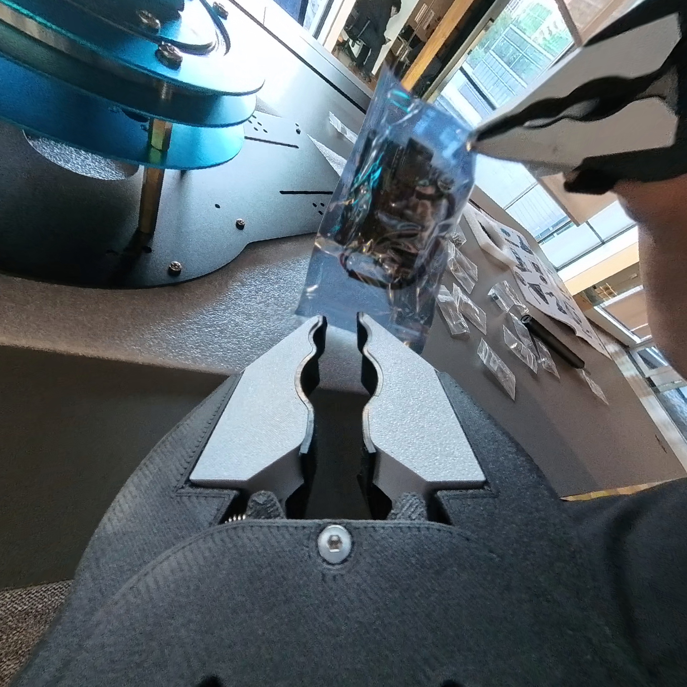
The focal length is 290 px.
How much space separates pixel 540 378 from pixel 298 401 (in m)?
0.394

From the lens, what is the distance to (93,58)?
8.0 cm

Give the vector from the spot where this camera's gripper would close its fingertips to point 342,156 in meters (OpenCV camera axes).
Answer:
(-0.001, -0.203, 0.183)

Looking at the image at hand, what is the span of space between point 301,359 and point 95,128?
100mm

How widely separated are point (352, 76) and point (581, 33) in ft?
12.597

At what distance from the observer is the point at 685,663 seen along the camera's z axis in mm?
128

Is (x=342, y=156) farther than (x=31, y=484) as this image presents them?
Yes

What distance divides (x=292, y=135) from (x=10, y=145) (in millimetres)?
209

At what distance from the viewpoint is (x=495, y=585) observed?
4.5 centimetres

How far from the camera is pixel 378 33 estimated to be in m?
3.828

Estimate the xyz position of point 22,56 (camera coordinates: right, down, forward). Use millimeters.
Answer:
(-78, -70, 70)

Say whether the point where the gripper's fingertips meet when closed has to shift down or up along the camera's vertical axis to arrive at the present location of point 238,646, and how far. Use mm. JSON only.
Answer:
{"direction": "down", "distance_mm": 56}

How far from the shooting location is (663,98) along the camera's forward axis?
153 millimetres

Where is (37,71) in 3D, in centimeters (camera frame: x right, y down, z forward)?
(-7.6, -6.7, 7.1)

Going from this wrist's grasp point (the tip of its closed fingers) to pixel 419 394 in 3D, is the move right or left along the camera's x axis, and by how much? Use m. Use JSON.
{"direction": "right", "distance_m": 0.023}

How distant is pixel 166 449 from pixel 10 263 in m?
0.091

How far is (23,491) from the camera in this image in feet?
0.273

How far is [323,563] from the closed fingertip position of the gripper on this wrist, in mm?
117

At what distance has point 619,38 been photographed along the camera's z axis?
0.150 m

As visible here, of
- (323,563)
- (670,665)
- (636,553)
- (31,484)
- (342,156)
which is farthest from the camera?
(342,156)

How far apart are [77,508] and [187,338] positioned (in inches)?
2.63

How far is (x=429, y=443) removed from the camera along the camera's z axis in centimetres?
7.2

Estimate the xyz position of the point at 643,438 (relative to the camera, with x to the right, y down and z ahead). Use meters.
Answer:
(0.555, 0.175, 0.533)

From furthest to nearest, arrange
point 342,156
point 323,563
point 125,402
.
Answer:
point 342,156
point 125,402
point 323,563

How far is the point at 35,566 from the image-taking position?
7.8cm

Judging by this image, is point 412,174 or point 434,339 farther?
point 434,339
